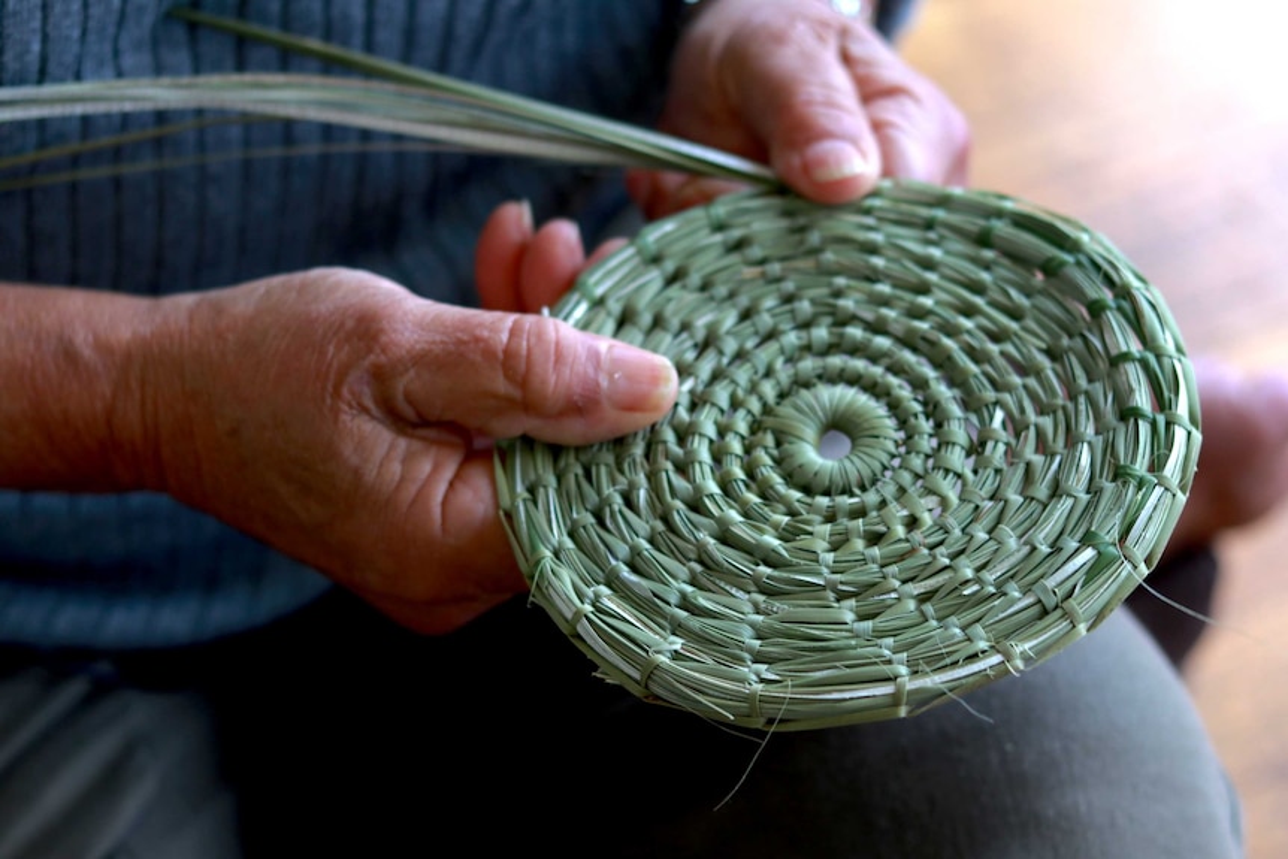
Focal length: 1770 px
Looking through the camera, the woven circular mat is about 16.8 inches away.
The breadth of the woven circular mat is about 6.5 inches.
